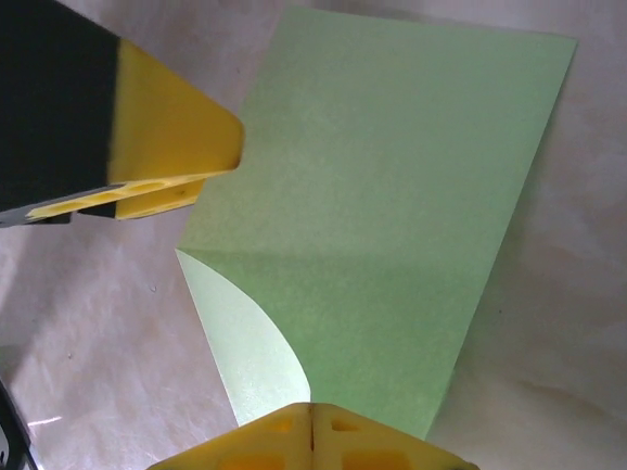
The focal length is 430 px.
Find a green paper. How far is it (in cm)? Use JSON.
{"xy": [358, 221], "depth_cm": 14.9}
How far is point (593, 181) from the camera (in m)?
0.116
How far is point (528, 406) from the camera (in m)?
0.122
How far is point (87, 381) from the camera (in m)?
0.275
